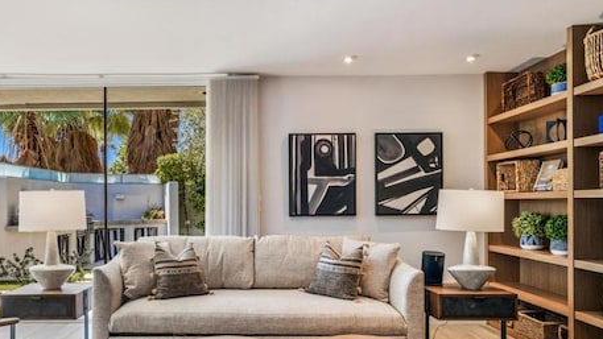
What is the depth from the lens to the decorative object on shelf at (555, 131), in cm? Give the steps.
Opposite edges: (556, 118), (555, 142)
True size across the line of sight ≈ 20.5 cm
Apparent size = sqrt((556 - 555)^2 + (142 - 118)^2) = 24 px
Focal length ≈ 430 px
Distance = focal length * true size / apparent size = 430 * 20.5 / 24 = 367.3 cm
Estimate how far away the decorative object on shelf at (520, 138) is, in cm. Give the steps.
Opposite edges: (504, 139), (533, 139)
True size across the line of sight ≈ 28.6 cm
Apparent size = 533 - 504 = 29 px
Distance = focal length * true size / apparent size = 430 * 28.6 / 29 = 424.1 cm
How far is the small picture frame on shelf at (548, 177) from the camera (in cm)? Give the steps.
Opposite edges: (552, 159), (542, 191)
True size across the line of sight ≈ 29.4 cm
Apparent size = sqrt((552 - 542)^2 + (191 - 159)^2) = 34 px
Distance = focal length * true size / apparent size = 430 * 29.4 / 34 = 371.8 cm
